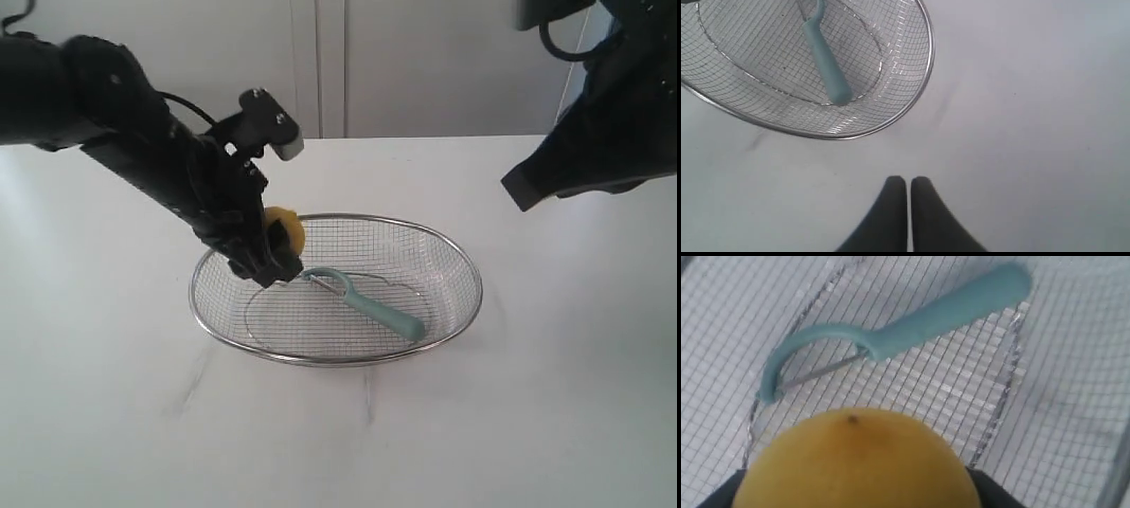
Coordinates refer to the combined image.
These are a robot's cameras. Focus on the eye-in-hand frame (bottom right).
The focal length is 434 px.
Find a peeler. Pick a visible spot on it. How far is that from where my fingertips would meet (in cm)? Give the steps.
Where the fingertips would meet: at (859, 501), depth ≈ 12.0 cm
Peeler: at (917, 328), depth ≈ 23.4 cm
Ahead = object depth − fingertip depth = 23.4 − 12.0 = 11.4 cm
Right of the fingertips ≈ 3.3 cm
Down from the fingertips ≈ -6.2 cm
Total distance = √(ahead² + right² + down²) = √(11.4² + 3.3² + (-6.2)²) = 13.4 cm
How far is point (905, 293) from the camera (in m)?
0.266
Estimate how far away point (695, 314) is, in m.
0.252
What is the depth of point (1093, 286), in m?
0.270
